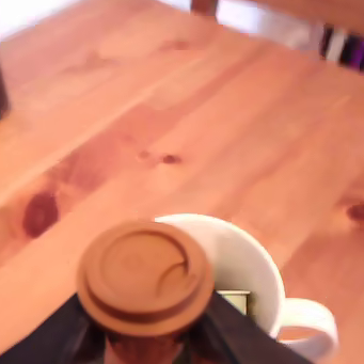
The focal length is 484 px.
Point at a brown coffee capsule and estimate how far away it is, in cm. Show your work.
Position in the image: (144, 276)
Opposite edges: (76, 279), (214, 279)
Size in the image = 214 - 76 = 138 px
Physical size ≈ 3.1 cm
Distance from the camera = focal length * physical size / size in the image = 484 * 3.1 / 138 = 10.9 cm
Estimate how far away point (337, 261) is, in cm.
31.4
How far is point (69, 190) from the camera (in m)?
0.367
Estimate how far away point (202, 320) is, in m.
0.103
